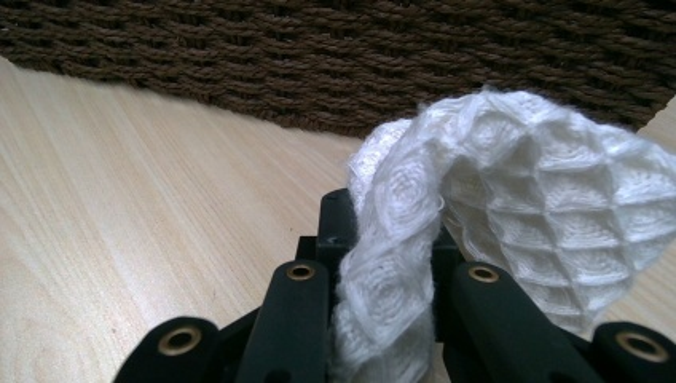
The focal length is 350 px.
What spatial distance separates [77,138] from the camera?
20.0 cm

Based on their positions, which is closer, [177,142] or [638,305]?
[638,305]

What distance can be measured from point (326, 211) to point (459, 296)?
0.041 metres

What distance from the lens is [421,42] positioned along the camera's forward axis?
0.521ft

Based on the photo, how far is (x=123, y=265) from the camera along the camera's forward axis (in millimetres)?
159

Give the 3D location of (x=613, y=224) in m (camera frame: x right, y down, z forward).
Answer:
(0.063, 0.008, 0.079)

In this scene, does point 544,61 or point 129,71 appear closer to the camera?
point 544,61

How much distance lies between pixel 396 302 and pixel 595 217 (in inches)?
2.05

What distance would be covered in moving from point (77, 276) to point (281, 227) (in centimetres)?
9.3

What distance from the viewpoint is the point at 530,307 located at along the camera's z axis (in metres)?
0.061

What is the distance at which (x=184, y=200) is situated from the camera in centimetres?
18.1

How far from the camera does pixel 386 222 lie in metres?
0.069

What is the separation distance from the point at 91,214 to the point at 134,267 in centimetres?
4.0

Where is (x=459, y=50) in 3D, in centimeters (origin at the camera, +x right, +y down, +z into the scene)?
(5.6, -6.5, 15.9)

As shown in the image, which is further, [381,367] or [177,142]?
[177,142]

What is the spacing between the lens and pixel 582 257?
0.275 feet

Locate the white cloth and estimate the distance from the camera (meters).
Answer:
[512, 232], 0.088 meters

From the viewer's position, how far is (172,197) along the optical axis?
182mm
